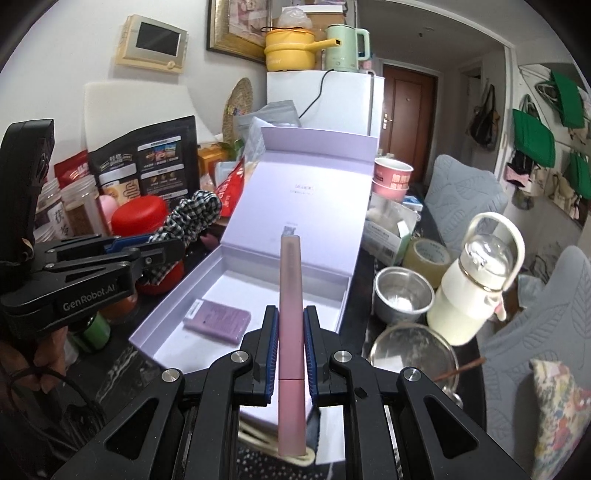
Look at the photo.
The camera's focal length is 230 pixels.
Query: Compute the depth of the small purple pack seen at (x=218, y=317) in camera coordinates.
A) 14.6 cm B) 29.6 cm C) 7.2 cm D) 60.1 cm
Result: B) 29.6 cm
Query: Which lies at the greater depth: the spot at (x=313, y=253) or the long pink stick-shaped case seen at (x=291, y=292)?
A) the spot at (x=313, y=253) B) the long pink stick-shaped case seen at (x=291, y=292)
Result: A) the spot at (x=313, y=253)
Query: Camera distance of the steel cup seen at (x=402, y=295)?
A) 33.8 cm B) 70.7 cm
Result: A) 33.8 cm
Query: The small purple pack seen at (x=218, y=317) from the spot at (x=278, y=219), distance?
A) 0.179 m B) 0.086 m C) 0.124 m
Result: A) 0.179 m
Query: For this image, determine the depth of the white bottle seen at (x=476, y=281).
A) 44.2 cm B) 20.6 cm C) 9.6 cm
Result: B) 20.6 cm
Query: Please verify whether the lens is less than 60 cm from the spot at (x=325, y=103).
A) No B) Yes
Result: A) No
